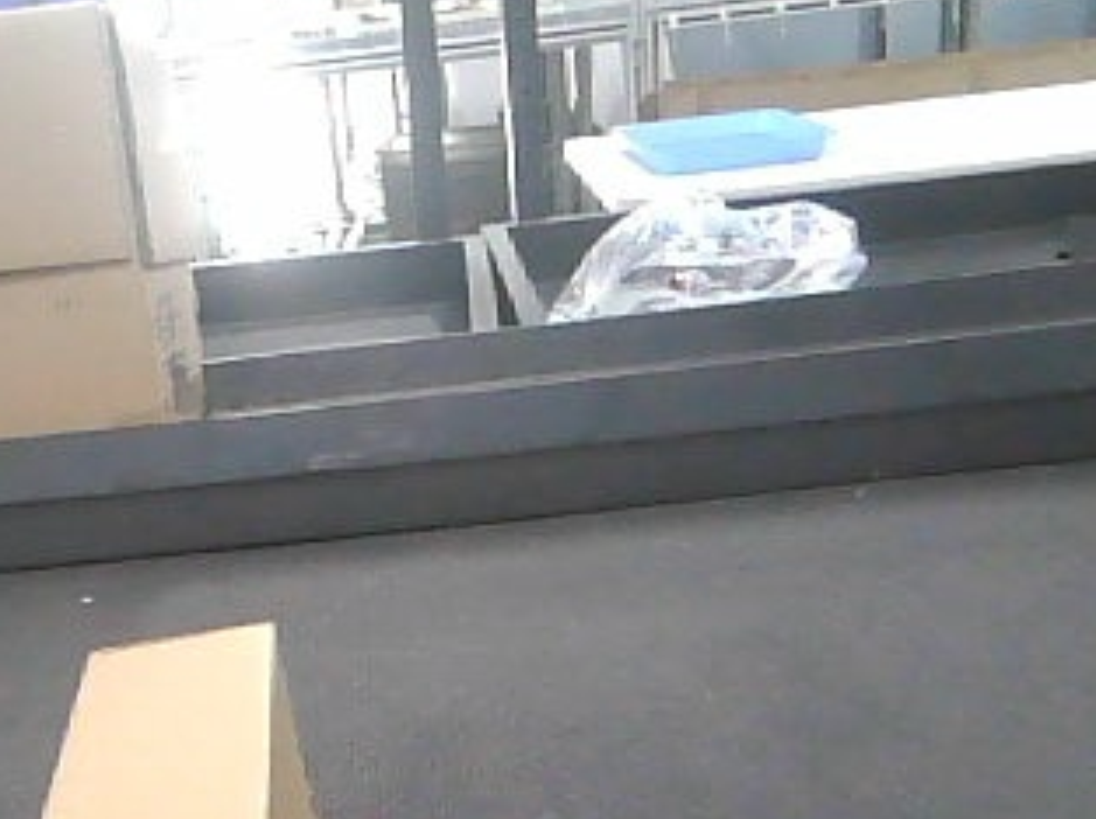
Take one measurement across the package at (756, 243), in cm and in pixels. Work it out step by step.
Real size: about 26.0 cm
Edges: (583, 263), (855, 233)
Size in the image = sqrt((855 - 583)^2 + (263 - 233)^2) = 274 px
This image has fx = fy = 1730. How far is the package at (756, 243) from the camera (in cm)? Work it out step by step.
Distance from the camera = focal length * real size / size in the image = 1730 * 26.0 / 274 = 164.2 cm
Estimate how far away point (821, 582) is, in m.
0.85
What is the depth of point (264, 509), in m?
0.99
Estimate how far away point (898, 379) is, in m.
0.97
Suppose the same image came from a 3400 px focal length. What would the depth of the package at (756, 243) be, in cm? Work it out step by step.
Distance from the camera = focal length * real size / size in the image = 3400 * 26.0 / 274 = 322.6 cm
